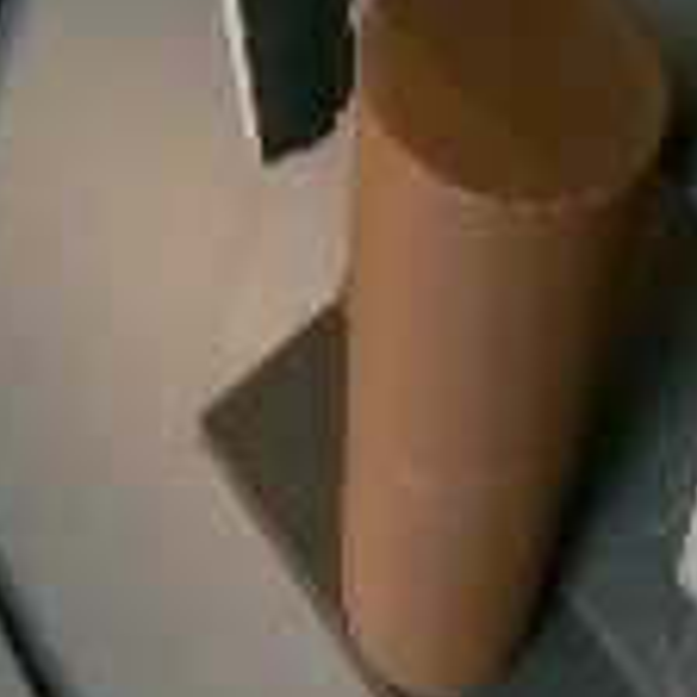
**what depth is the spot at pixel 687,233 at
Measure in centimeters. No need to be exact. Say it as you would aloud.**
Eighteen centimetres

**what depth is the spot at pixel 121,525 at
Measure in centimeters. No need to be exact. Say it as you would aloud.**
Thirty centimetres

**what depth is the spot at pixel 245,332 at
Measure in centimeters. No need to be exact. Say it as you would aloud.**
Twenty-seven centimetres

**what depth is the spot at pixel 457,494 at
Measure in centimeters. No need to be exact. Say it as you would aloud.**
Fifteen centimetres

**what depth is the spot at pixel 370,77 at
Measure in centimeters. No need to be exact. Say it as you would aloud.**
Twelve centimetres

